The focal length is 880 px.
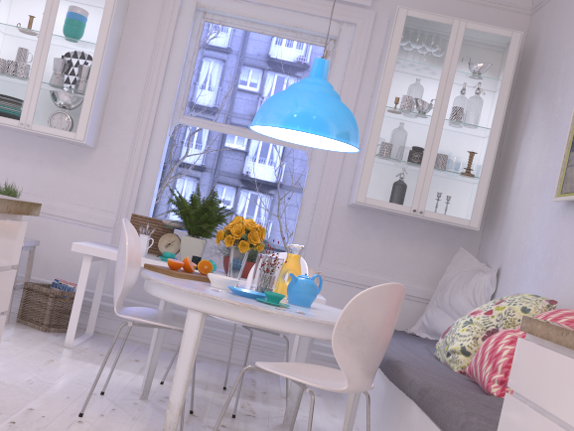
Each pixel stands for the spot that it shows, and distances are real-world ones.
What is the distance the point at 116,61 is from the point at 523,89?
2.77m

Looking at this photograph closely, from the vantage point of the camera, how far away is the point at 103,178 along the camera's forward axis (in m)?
6.09

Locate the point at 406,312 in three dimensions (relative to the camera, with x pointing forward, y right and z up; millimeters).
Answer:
(6137, 819, -668)

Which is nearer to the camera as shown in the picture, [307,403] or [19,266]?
[307,403]

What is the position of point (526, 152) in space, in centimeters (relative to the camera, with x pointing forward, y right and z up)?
(555, 147, 39)

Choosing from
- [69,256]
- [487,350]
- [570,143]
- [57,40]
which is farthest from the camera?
[69,256]

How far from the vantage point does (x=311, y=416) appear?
299cm

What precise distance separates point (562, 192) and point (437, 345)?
986 millimetres

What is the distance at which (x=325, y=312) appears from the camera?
3.94m

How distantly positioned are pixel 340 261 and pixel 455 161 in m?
1.04

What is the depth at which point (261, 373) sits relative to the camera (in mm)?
5856

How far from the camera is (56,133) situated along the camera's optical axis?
18.7 ft

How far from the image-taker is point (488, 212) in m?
6.15

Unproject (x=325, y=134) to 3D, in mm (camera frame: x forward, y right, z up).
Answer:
(4131, 176, 377)

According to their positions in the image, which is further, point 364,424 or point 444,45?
point 444,45

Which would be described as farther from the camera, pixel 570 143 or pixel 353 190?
pixel 353 190

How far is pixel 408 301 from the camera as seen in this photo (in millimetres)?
6138

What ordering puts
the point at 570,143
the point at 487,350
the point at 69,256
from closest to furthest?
the point at 487,350
the point at 570,143
the point at 69,256

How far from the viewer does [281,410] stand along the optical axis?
15.6 ft

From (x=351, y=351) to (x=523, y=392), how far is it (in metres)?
0.73

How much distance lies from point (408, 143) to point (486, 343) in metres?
2.31

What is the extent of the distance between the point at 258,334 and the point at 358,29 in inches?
87.5

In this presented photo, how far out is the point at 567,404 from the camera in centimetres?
213
